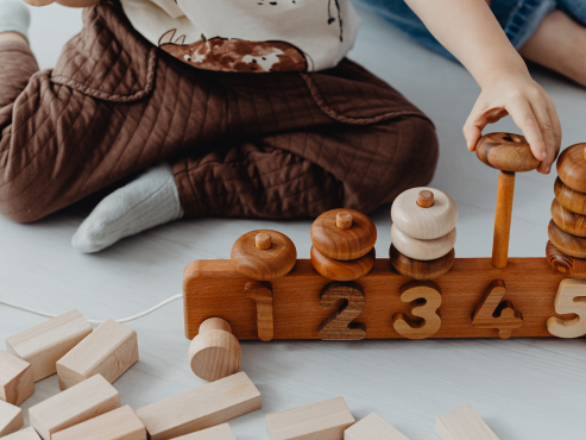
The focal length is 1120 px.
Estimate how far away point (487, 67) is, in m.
0.876
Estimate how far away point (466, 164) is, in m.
1.121
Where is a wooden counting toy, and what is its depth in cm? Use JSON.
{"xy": [433, 272], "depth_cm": 84.7}
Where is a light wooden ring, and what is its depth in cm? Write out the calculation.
Location: (422, 245)
Edges: (391, 242), (453, 246)
Apparent span = sqrt((453 - 391)^2 + (246 - 242)^2) = 62 px
Physical span ≈ 4.6 cm
Depth = focal length * physical span / apparent span = 1120 * 4.6 / 62 = 83.1 cm
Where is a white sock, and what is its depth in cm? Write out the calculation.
Location: (131, 211)
Edges: (73, 246), (175, 183)
Apparent span = sqrt((175 - 73)^2 + (246 - 183)^2) = 120 px
Physical span ≈ 10.6 cm
Depth = focal length * physical span / apparent span = 1120 * 10.6 / 120 = 98.9 cm
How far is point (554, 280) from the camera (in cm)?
86.5
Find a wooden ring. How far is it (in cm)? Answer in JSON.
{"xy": [580, 243], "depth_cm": 83.8}
